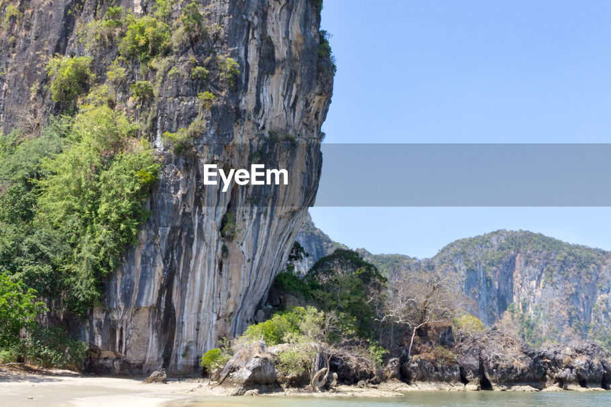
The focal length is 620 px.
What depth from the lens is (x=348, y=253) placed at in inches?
1433

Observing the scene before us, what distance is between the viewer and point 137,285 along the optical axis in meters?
25.2

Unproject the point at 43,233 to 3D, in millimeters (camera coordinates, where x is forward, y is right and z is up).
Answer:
(24908, -10363, -1185)

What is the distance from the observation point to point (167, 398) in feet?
60.6

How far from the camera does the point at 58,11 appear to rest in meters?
32.7

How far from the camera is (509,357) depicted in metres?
33.5

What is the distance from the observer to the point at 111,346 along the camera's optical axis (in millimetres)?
25310

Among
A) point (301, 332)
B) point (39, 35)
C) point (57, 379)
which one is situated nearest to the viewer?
point (57, 379)

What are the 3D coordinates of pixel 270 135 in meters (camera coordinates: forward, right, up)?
(28.95, -1.62, 3.16)

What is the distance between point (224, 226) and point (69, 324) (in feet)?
24.3

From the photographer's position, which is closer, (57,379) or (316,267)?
(57,379)

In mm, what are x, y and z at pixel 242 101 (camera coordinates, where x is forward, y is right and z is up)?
(27879, -2833, 4585)

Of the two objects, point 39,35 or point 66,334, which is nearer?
point 66,334

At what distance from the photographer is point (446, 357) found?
3242 cm

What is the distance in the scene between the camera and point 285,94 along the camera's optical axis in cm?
3002

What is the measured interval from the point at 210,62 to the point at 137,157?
5.42m

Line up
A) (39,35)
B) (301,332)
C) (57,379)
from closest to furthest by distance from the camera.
(57,379), (301,332), (39,35)

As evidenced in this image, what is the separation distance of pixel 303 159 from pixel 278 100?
9.98 ft

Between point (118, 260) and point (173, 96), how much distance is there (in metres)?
7.47

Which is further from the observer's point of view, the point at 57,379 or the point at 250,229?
the point at 250,229

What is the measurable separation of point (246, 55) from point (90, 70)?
26.1ft

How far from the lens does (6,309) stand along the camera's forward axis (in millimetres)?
21070

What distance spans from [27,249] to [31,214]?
9.96 ft
